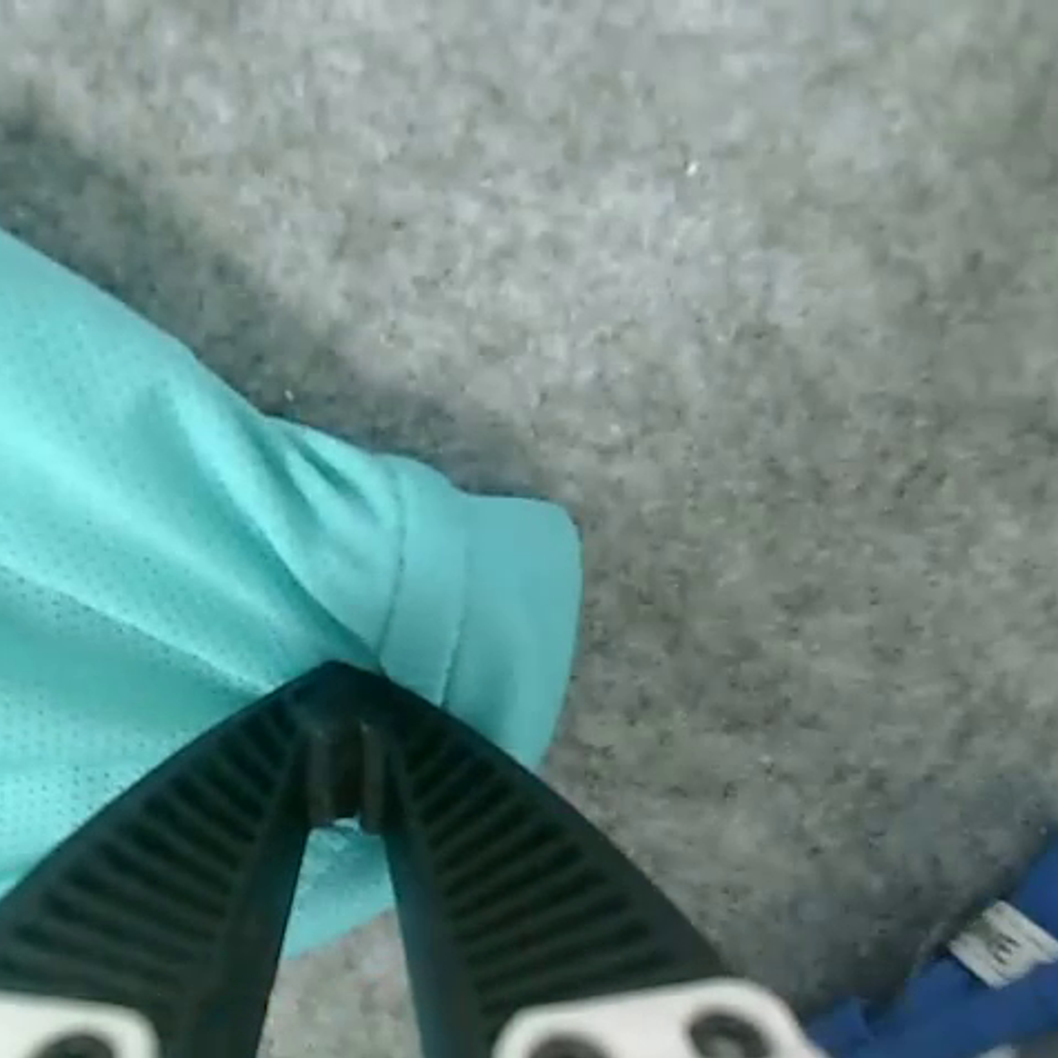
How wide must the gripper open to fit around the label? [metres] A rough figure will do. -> about 0.01 metres
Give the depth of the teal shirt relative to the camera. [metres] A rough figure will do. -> about 0.12 metres
